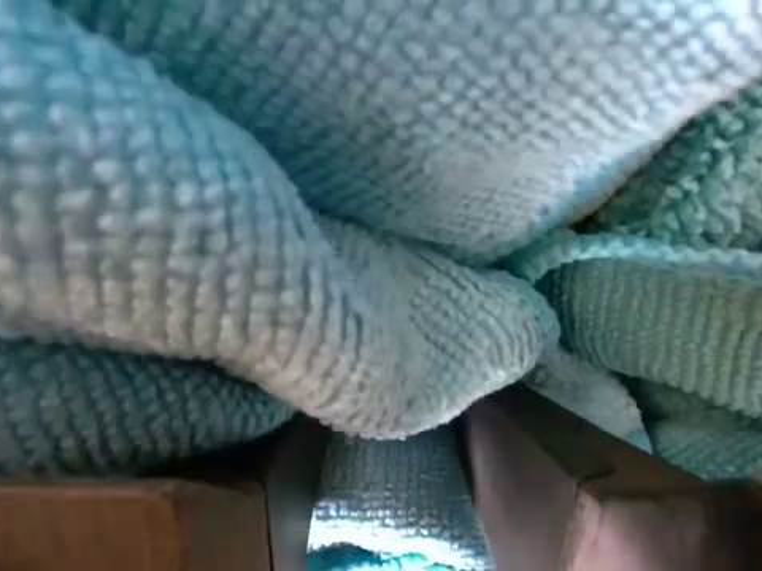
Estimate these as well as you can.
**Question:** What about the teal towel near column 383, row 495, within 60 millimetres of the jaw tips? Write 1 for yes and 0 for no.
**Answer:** 1

